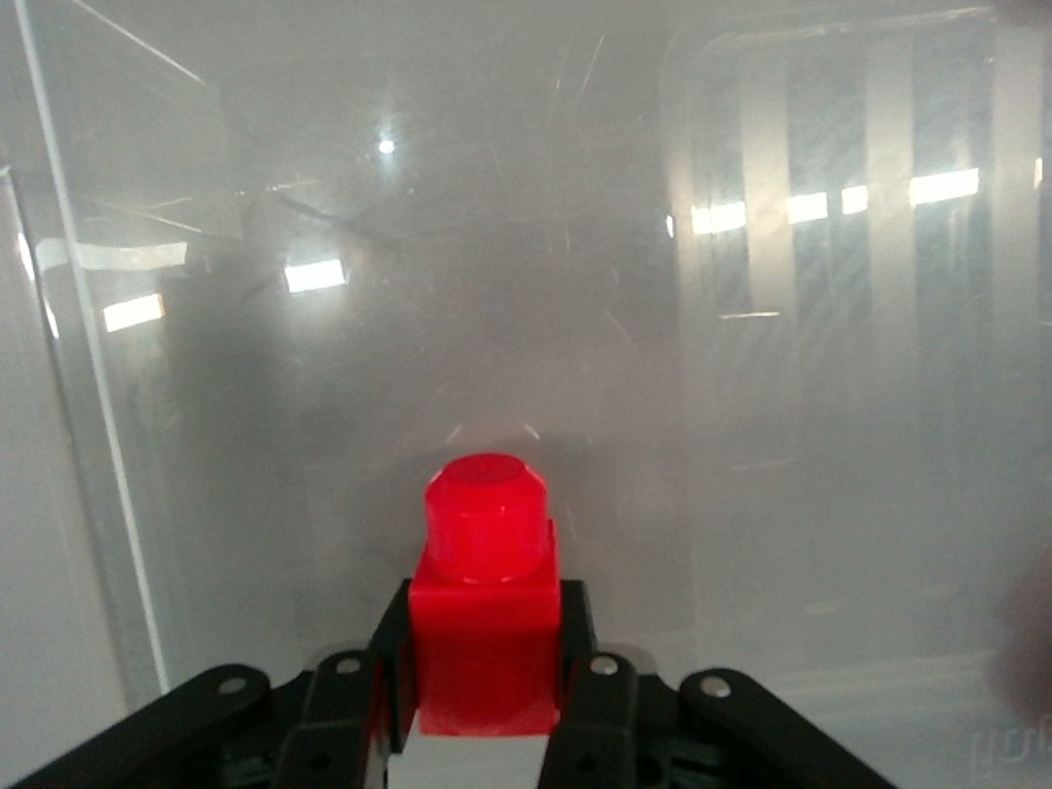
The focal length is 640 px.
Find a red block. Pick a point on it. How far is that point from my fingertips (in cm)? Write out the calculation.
Where the fingertips would meet: pixel (491, 642), depth: about 16.4 cm
Red block: pixel (484, 592), depth: about 13.0 cm
Forward = object depth - fingertip depth = 13.0 - 16.4 = -3.4 cm
Right of the fingertips: about 0.1 cm
Down from the fingertips: about -2.3 cm
Distance = sqrt(forward^2 + right^2 + down^2) = sqrt((-3.4)^2 + 0.1^2 + (-2.3)^2) = 4.1 cm
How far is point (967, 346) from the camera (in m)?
0.156
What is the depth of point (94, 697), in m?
0.173
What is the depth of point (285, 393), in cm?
15.7
